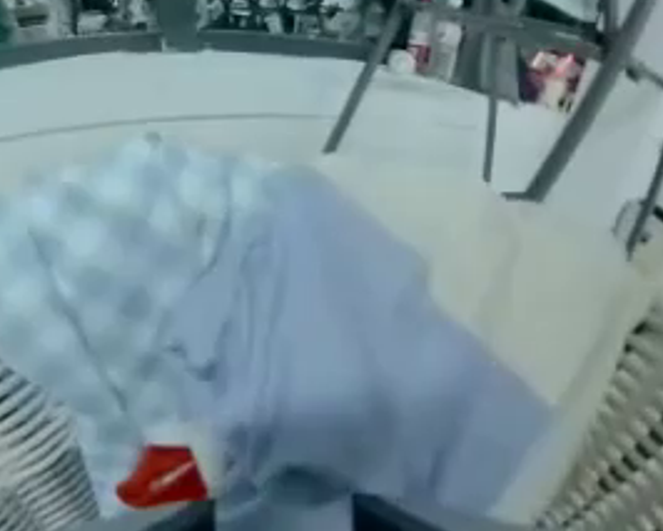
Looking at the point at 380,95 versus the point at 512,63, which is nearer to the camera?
the point at 380,95

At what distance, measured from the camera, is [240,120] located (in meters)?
0.687

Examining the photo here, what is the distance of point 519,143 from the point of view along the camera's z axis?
43.54 inches

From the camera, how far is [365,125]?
2.686 ft

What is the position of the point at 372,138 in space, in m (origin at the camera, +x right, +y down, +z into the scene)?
(0.095, -0.286, 0.846)

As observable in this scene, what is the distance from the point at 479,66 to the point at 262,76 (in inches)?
22.98

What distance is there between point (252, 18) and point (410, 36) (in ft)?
1.477

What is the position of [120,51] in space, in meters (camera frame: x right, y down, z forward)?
(-0.463, -0.509, 0.736)

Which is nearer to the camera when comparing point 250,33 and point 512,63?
point 250,33

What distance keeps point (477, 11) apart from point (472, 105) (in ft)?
0.836

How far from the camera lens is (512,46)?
97.5 cm

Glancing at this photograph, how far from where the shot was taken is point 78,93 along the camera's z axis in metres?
0.533

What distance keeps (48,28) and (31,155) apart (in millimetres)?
499

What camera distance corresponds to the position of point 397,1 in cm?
62.8

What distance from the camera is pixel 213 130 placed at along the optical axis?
0.671 m

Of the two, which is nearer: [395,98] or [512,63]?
[395,98]

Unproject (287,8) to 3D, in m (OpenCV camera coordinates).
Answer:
(-0.101, -0.712, 0.950)

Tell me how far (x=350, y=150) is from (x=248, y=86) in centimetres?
26.9

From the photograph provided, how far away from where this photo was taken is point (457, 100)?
2.940ft

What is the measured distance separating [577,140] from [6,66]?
1052 millimetres

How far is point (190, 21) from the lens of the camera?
753 mm
